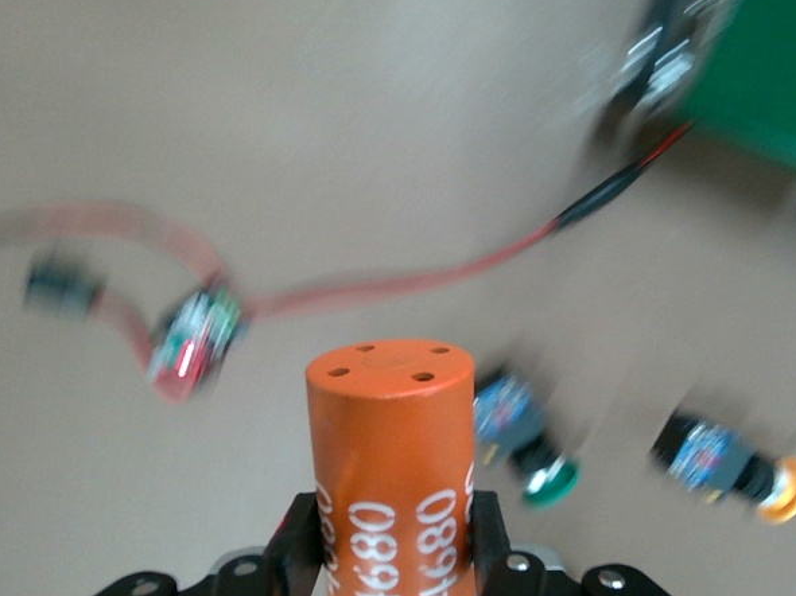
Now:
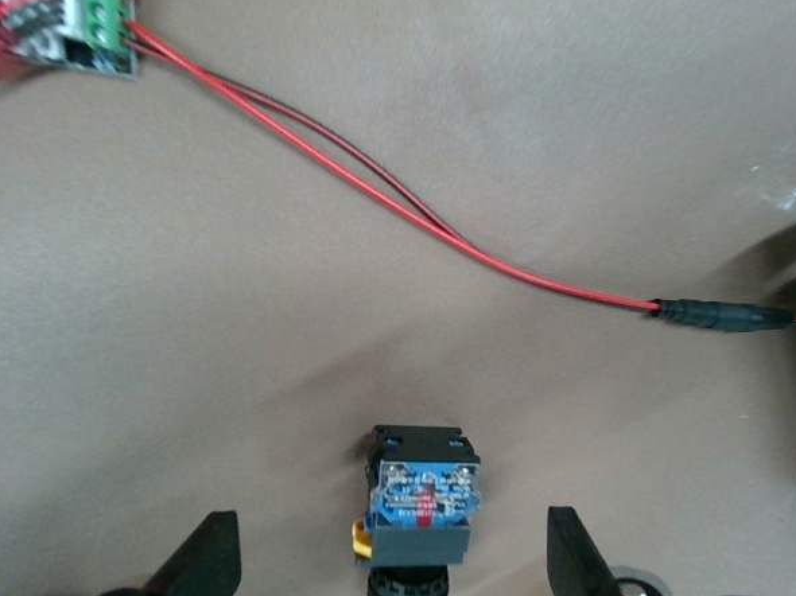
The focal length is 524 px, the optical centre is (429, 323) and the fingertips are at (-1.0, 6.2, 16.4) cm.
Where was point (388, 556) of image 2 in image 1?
[510, 447]
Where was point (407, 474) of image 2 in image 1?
[483, 402]
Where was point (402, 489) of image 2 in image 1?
[486, 410]
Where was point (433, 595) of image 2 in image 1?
[545, 451]
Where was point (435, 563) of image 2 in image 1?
[529, 435]
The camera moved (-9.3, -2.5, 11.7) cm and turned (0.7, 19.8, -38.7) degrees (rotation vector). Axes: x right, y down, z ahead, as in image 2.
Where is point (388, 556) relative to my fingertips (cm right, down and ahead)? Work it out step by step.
Same point in image 1: (510, 447)
Lens distortion: small
Corrected for the turn = (510, 447) rotated by (-0.7, -19.8, 38.7) degrees = (239, 421)
Shift in x = 239 - 388 = -149 px
Pixels from centre = 239 - 429 = -190 px
Depth = (focal length * move right - pixels from centre * move ahead) / shift = (524 * (-9.3) - (-190) * 11.7) / (-149) = (-4873.2 - (-2223)) / (-149) = -2650.2 / (-149) = 17.8 cm
Right of the camera = (x - centre x) * depth / focal length = (388 - 429) * 17.8 / 524 = -1.4 cm
Down from the camera = (y - centre y) * depth / focal length = (556 - 323) * 17.8 / 524 = 7.9 cm
From the fingertips = (right, down, depth) - fingertips = (-1.4, 7.9, 17.8) - (-1.0, 6.2, 16.4) = (-0.4, 1.7, 1.4) cm
Would closing now pinch that exact spot? no
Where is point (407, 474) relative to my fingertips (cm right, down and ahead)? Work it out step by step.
Same point in image 1: (483, 402)
Lens distortion: small
Corrected for the turn = (483, 402) rotated by (-0.7, -19.8, 38.7) degrees = (246, 367)
Shift in x = 246 - 407 = -161 px
Pixels from centre = 246 - 429 = -183 px
Depth = (focal length * move right - pixels from centre * move ahead) / shift = (524 * (-9.3) - (-183) * 11.7) / (-161) = (-4873.2 - (-2141.1)) / (-161) = -2732.1 / (-161) = 17.0 cm
Right of the camera = (x - centre x) * depth / focal length = (407 - 429) * 17.0 / 524 = -0.7 cm
Down from the camera = (y - centre y) * depth / focal length = (474 - 323) * 17.0 / 524 = 4.9 cm
From the fingertips = (right, down, depth) - fingertips = (-0.7, 4.9, 17.0) - (-1.0, 6.2, 16.4) = (0.3, -1.3, 0.6) cm
Would closing now pinch that exact spot? maybe
